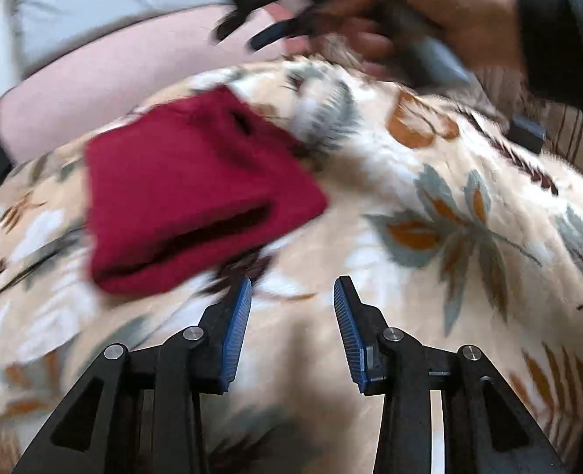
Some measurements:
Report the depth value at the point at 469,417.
4.6 centimetres
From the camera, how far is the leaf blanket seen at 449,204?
21.4 centimetres
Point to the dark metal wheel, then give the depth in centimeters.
can't see any dark metal wheel
